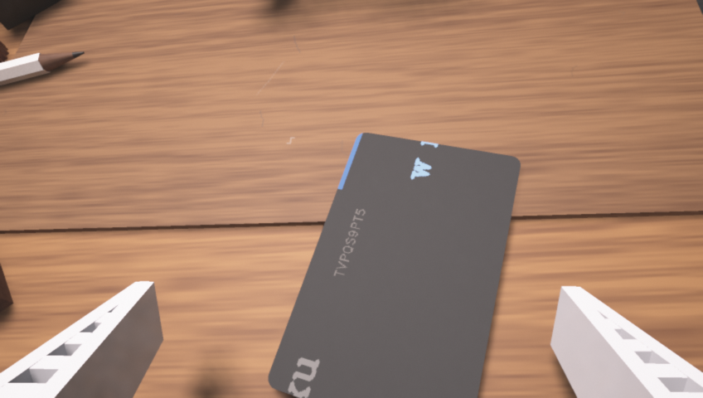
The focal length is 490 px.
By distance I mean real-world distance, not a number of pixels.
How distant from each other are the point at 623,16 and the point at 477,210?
0.095m

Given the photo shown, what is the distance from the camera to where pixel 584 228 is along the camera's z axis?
0.141 meters

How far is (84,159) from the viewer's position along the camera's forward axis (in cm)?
18.2

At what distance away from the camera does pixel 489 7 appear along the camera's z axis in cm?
18.7

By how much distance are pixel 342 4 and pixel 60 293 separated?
0.150 meters

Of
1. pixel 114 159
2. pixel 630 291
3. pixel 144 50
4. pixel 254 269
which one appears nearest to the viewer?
pixel 630 291

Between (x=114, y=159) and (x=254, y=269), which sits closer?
(x=254, y=269)

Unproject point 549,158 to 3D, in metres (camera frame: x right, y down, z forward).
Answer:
(0.061, -0.012, 0.151)

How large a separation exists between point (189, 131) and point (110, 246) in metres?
0.049

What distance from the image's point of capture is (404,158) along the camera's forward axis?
15.8 centimetres

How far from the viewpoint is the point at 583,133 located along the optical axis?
153mm

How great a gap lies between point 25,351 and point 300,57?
0.137m

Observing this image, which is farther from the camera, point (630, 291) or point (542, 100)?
point (542, 100)

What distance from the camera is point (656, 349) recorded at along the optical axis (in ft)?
0.299

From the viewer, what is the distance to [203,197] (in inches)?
6.49

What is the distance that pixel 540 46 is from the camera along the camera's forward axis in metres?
0.173

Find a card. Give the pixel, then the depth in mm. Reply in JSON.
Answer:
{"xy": [401, 275], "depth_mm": 139}

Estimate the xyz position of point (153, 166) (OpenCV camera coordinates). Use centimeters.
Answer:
(-7.1, -1.2, 17.5)
